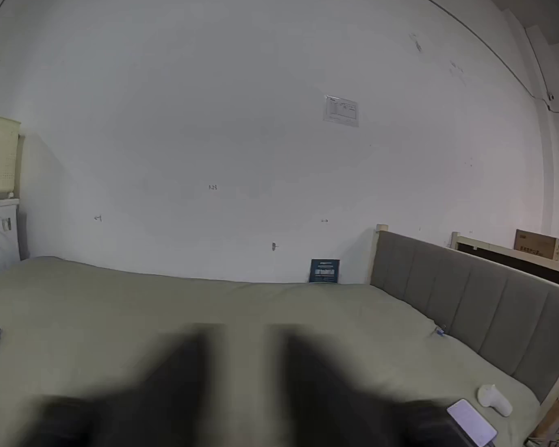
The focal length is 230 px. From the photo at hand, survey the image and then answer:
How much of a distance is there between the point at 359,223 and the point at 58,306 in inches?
60.06

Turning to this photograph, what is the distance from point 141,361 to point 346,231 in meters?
1.19

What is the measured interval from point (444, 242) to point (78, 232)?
255.2 centimetres

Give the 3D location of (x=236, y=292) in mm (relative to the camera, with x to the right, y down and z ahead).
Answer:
(-188, 314, 1002)

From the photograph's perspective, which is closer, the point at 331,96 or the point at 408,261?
the point at 408,261

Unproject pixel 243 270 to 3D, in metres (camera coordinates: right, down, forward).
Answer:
(-0.188, 0.250, 1.189)

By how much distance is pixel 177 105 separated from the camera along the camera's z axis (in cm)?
100.6

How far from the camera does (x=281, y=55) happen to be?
1.12 meters

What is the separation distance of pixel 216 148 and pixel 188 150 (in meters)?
0.14

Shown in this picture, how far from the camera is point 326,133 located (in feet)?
4.06

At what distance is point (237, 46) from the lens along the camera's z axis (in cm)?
104.3

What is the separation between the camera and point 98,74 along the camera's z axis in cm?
84.2

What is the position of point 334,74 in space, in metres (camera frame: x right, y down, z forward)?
(0.361, -0.904, 1.214)

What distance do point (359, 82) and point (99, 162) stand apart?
1.60 meters

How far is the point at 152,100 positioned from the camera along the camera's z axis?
0.96m

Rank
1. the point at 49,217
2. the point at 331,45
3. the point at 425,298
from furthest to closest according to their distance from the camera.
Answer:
the point at 331,45, the point at 49,217, the point at 425,298

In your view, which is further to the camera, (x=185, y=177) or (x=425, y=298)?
(x=185, y=177)

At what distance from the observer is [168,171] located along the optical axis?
3.395ft

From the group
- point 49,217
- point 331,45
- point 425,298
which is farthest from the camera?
point 331,45

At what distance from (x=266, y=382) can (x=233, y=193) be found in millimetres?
876

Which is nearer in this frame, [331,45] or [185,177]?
[185,177]

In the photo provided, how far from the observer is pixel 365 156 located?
132.1 cm

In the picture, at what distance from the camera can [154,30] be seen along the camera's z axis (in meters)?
0.89
